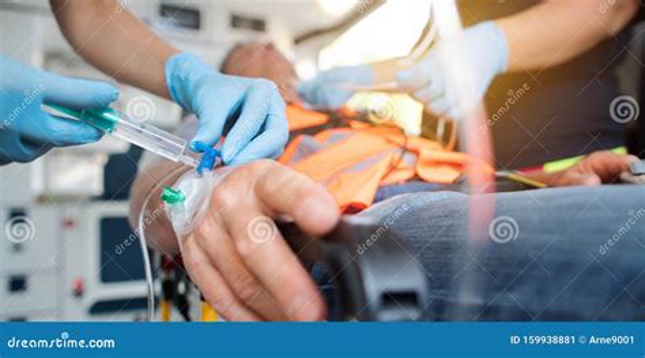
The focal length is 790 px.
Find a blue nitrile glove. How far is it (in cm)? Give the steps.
Pixel: (229, 108)
Edges: (166, 64), (283, 147)
Apparent size = √((283 − 166)² + (147 − 64)²) = 143 px
Physical size ≈ 13.0 cm
Depth = focal length × physical size / apparent size = 790 × 13.0 / 143 = 71.8 cm
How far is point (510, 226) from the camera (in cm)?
69.1
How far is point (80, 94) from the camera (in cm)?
68.9
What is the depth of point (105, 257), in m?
0.803
